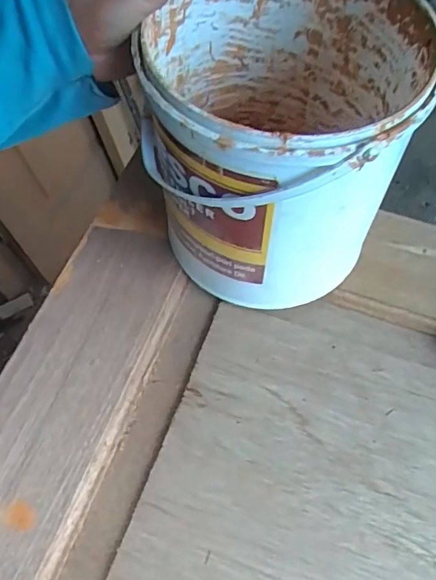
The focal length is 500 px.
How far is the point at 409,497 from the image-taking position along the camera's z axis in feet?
1.170

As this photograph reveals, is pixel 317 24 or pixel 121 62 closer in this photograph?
pixel 121 62

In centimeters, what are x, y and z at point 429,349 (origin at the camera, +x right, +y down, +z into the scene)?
(17.5, 4.9, 41.4)

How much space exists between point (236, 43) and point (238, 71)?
2.4 centimetres

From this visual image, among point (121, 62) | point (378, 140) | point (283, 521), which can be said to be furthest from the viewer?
point (283, 521)

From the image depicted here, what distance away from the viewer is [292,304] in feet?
1.372

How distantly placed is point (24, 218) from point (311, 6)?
40.76 inches

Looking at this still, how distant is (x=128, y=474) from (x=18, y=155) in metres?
0.934

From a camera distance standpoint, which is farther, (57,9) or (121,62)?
(121,62)

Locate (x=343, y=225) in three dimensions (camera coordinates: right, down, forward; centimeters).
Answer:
(8.6, -4.4, 34.0)

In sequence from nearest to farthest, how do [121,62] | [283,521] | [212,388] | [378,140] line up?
[378,140] < [121,62] < [283,521] < [212,388]

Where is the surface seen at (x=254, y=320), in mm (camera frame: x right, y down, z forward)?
(30, 25, 417)

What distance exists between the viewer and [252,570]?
337mm

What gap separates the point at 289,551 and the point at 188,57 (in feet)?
1.188

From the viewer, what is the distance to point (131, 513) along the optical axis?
359mm

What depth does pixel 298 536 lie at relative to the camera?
34.7 centimetres

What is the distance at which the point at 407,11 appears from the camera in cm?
32.1

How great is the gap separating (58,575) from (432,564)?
251 millimetres

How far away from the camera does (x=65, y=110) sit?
335 mm

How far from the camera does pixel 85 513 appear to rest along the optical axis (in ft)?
1.177

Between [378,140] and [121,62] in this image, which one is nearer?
[378,140]

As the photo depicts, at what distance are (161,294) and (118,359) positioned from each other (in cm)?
6.6

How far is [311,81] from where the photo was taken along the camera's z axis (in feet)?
1.382
